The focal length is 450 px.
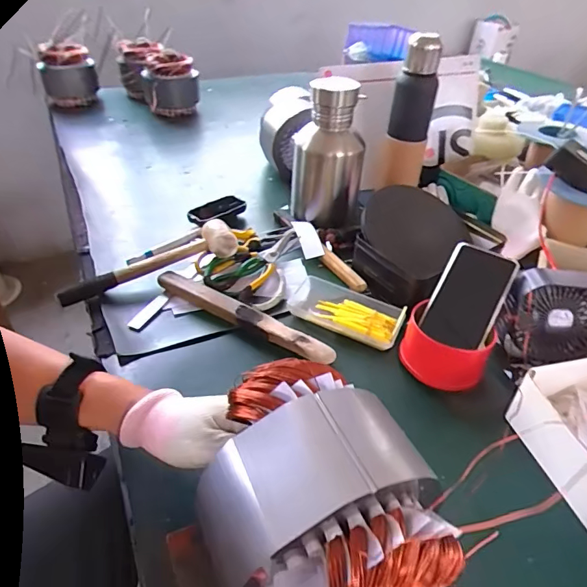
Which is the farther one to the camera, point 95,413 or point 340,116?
point 340,116

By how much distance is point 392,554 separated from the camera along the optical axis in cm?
23.3

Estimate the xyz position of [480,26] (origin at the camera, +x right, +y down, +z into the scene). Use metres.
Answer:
(0.786, -1.125, 1.911)

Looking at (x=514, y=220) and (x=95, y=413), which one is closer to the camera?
(x=95, y=413)

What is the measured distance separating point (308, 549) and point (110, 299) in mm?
507

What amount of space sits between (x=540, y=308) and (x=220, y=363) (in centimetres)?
40.8

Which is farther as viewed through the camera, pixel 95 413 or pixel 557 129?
pixel 557 129

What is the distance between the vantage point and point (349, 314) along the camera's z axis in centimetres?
61.9

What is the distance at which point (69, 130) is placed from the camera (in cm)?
118.4

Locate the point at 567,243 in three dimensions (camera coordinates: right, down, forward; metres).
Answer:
(0.439, -0.080, 0.729)

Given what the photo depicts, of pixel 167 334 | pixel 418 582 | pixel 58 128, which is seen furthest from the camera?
pixel 58 128

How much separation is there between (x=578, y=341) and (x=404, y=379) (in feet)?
0.74

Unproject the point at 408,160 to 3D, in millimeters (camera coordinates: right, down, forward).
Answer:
(217, -251, 858)

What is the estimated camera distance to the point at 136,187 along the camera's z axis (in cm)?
97.6

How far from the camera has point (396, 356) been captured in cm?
58.6

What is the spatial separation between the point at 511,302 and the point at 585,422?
0.513 ft

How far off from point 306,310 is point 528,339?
289 mm

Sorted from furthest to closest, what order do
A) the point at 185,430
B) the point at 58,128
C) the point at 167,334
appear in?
the point at 58,128 > the point at 167,334 > the point at 185,430

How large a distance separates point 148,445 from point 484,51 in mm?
2222

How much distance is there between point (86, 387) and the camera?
1.275 ft

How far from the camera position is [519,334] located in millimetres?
575

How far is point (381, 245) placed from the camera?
0.74 m

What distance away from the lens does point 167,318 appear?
2.043 ft
